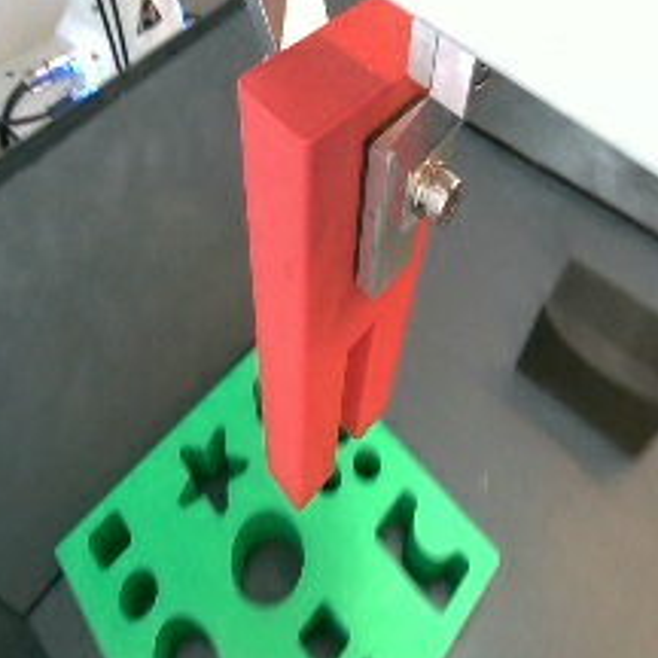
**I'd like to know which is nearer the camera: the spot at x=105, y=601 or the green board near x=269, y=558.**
the spot at x=105, y=601

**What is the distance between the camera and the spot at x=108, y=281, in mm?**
about 397 mm

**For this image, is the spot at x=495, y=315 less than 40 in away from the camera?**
yes

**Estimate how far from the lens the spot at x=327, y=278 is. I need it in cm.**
about 15.0 cm

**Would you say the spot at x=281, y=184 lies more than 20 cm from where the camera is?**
no

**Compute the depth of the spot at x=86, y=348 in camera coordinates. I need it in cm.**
about 38.7 cm

